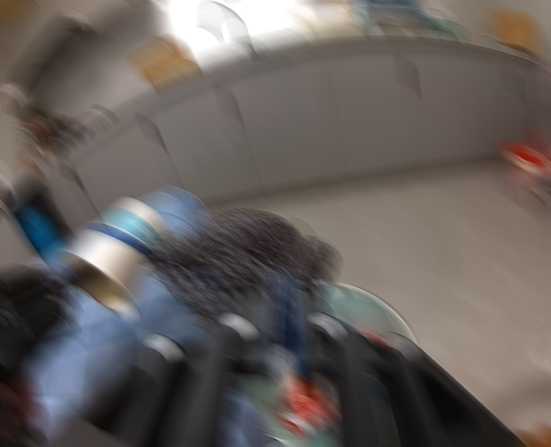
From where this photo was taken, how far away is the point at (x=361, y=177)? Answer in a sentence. The distance between the lens and the point at (x=361, y=177) is 1168 millimeters.
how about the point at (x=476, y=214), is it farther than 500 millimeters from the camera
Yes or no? yes
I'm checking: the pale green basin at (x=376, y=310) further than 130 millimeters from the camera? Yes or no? yes
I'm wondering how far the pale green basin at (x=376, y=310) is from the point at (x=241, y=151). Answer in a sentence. A straight line from the point at (x=241, y=151) to the pale green basin at (x=376, y=310) would be 994 millimeters long.
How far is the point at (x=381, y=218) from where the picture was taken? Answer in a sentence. As far as I can tell, the point at (x=381, y=218) is 998 millimeters from the camera.
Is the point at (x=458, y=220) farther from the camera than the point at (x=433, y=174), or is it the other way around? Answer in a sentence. Of the point at (x=458, y=220) and the point at (x=433, y=174), the more distant from the viewpoint is the point at (x=433, y=174).
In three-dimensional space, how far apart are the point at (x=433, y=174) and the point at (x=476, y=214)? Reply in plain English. Straight-line distance, the point at (x=433, y=174) to the point at (x=476, y=214): 373 millimeters.
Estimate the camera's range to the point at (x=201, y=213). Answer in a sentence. The depth of the point at (x=201, y=213) is 584 millimeters.
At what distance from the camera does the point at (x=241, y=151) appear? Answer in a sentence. The scene depth at the point at (x=241, y=151) is 1115 millimeters.
